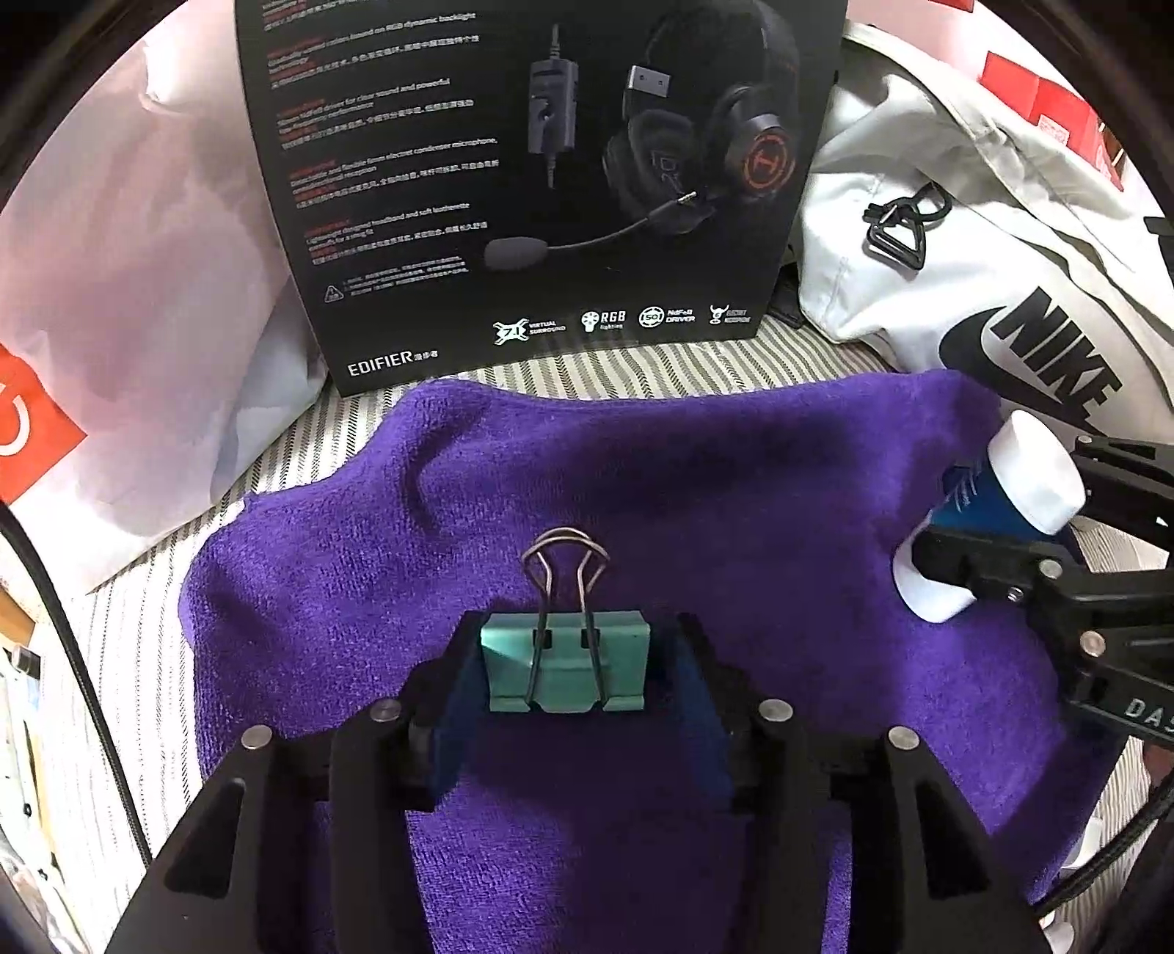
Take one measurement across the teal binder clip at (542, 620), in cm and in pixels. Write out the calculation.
Physical size ≈ 3.9 cm
Edge pixels: (487, 620), (644, 620)
Size in pixels = 644 - 487 = 157 px
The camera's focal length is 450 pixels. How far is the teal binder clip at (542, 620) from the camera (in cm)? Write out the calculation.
Depth = focal length × physical size / size in pixels = 450 × 3.9 / 157 = 11.2 cm
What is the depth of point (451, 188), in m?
0.115
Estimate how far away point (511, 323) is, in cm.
17.0
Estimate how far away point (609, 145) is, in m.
0.114
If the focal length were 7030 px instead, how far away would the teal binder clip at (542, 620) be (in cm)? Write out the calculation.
Depth = focal length × physical size / size in pixels = 7030 × 3.9 / 157 = 174.6 cm
